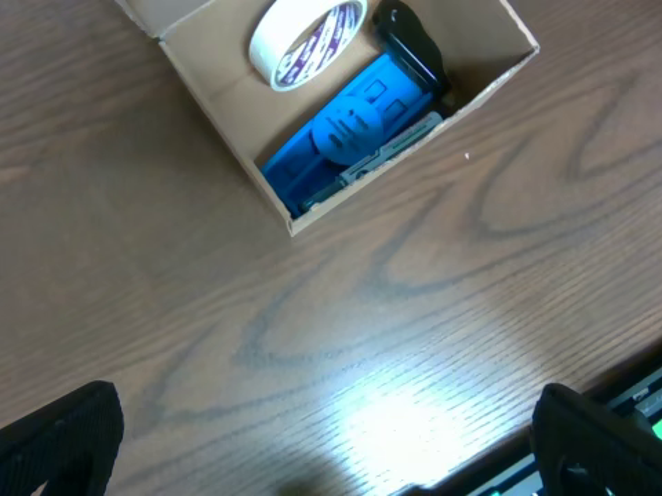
Once the photo is flipped top to bottom, which side of the frame holds the box seen at column 202, row 29, left or right?
[a] right [b] left
b
Would tapping the box seen at column 202, row 29 from the left move it closer to the middle of the image?
[a] yes [b] no
a
